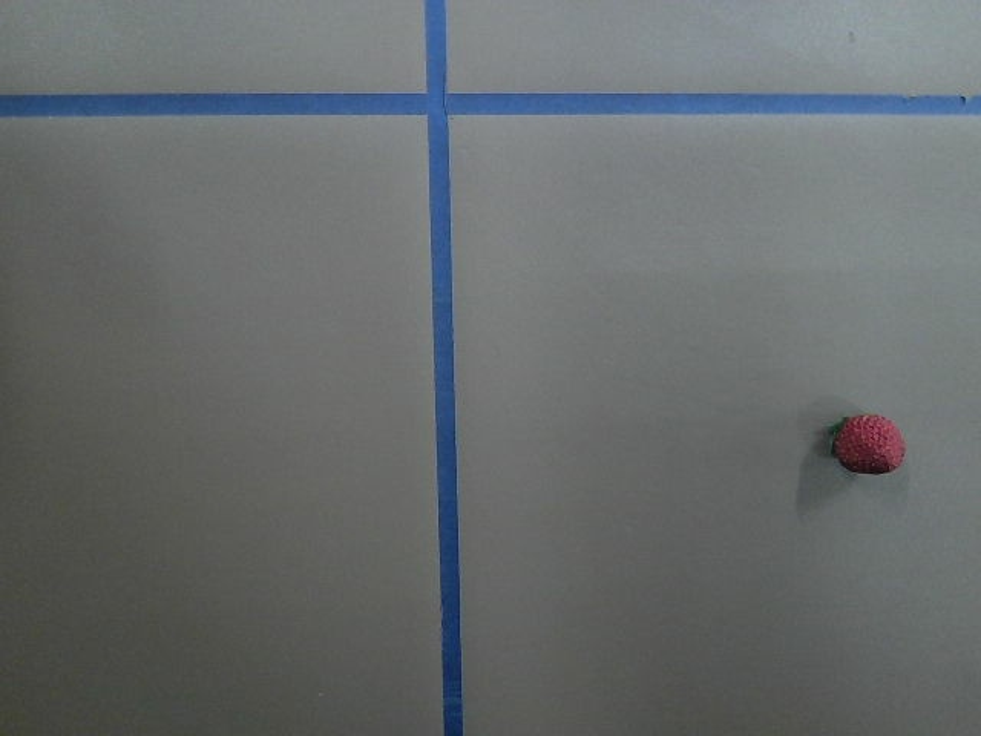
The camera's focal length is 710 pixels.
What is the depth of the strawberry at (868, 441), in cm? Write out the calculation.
Physical size ≈ 2.9 cm
Edge pixels: (868, 414), (868, 473)
Size in pixels = 473 − 414 = 59 px
Distance = focal length × physical size / size in pixels = 710 × 2.9 / 59 = 34.9 cm
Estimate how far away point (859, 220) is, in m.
0.358
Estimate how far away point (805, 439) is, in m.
0.367
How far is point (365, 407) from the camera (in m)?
0.350
